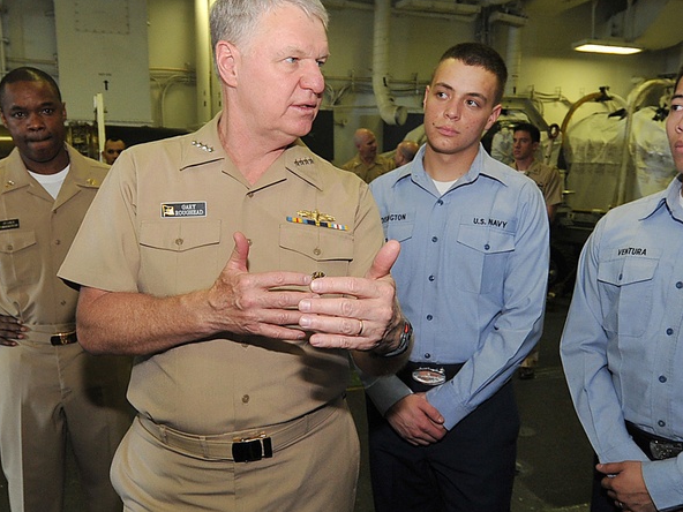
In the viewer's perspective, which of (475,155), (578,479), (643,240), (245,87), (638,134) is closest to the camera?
(245,87)

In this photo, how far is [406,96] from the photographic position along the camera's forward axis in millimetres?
11901

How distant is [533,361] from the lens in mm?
5901

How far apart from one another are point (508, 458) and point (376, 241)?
91 centimetres

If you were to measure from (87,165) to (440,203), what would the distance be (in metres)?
1.52

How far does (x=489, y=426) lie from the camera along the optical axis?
6.95 ft

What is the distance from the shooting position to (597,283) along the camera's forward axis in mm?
2111

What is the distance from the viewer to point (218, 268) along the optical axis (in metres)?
1.59

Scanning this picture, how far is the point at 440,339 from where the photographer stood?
222 centimetres

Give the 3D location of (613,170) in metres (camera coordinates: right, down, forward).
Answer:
(3.85, -1.23, 9.66)

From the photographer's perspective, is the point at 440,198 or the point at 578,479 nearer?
the point at 440,198

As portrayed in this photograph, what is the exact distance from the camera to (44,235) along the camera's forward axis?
8.06 feet

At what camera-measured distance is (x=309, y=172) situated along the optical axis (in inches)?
67.7

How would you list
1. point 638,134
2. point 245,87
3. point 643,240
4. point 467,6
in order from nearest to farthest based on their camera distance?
point 245,87 → point 643,240 → point 638,134 → point 467,6

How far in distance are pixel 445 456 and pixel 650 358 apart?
0.67 meters

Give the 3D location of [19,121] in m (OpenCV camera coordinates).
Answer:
(-1.33, -0.55, 2.47)

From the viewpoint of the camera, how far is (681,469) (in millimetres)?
1758

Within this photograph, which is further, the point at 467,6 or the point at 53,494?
the point at 467,6

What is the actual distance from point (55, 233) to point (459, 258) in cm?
159

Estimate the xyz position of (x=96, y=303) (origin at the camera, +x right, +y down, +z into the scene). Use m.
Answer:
(-0.60, 0.12, 1.49)

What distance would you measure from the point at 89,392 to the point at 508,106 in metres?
10.2

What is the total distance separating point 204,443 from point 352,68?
10.7 meters

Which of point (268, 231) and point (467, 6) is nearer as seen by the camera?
point (268, 231)
